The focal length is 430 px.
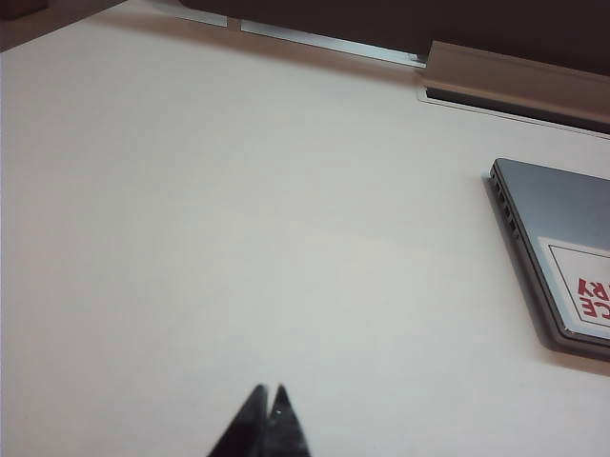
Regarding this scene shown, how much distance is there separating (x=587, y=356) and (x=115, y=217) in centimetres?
33.3

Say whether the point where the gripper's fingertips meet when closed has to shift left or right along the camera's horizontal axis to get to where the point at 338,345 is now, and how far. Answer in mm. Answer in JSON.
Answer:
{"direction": "right", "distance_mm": 24}

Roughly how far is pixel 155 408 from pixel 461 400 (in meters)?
0.161

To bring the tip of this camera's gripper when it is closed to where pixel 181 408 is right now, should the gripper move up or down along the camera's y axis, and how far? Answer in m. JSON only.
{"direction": "down", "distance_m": 0.050}

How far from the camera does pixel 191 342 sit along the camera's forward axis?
24.2 centimetres

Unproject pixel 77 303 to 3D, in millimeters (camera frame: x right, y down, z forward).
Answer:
(-136, 43, 252)

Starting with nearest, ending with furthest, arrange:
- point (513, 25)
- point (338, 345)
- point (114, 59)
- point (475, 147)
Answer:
point (338, 345)
point (475, 147)
point (114, 59)
point (513, 25)

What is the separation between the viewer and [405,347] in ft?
0.858

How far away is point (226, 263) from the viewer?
0.968 ft

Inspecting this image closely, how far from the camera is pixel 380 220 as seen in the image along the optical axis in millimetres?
363

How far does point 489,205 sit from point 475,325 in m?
0.161

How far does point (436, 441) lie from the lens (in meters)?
0.219

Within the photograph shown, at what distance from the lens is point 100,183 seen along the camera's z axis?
34.4 cm

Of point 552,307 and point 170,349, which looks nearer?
point 170,349

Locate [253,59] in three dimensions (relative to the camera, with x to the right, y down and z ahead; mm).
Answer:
(-87, -247, 630)

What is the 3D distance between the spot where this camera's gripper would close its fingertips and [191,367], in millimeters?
151

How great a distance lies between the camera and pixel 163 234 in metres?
0.308

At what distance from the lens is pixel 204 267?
290mm

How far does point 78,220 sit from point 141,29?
0.470 meters

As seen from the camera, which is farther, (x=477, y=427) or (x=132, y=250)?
(x=132, y=250)

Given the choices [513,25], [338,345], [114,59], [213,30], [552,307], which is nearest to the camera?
[338,345]

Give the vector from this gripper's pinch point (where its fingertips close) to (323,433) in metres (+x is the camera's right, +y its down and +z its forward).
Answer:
(0.014, 0.062, 0.118)

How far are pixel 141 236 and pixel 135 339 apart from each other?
0.088 metres

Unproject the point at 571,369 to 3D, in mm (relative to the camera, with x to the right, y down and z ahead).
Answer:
(159, 87, 268)

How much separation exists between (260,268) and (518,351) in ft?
0.570

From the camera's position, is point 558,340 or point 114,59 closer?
point 558,340

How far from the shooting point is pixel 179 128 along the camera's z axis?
1.429 ft
